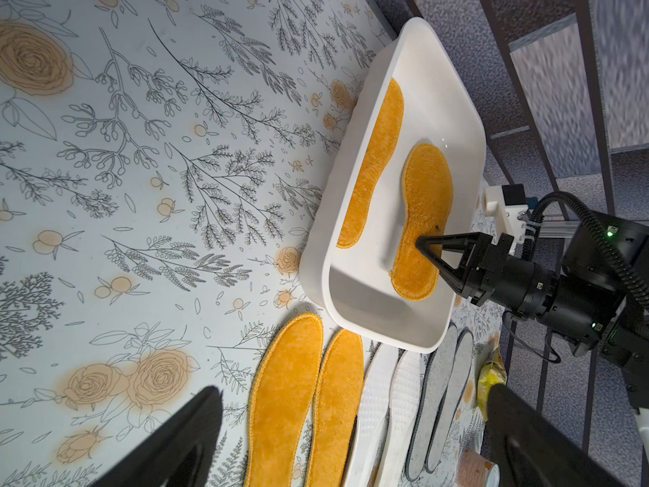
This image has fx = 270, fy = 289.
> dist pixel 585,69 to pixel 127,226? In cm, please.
59.3
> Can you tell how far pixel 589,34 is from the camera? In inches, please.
12.8
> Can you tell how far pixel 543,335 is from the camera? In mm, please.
674
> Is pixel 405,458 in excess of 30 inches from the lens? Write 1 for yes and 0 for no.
0
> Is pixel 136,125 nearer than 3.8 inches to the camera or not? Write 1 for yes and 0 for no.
0
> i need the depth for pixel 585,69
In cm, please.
36.3
